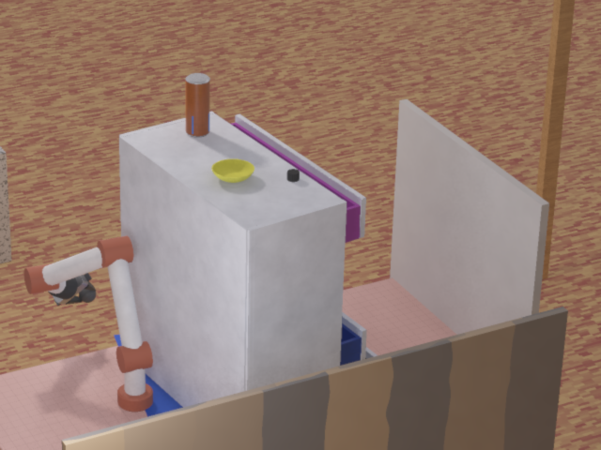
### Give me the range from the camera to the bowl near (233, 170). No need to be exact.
410 centimeters

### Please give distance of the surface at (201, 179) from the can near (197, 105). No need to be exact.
22 centimeters

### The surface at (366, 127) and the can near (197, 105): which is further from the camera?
The surface at (366, 127)

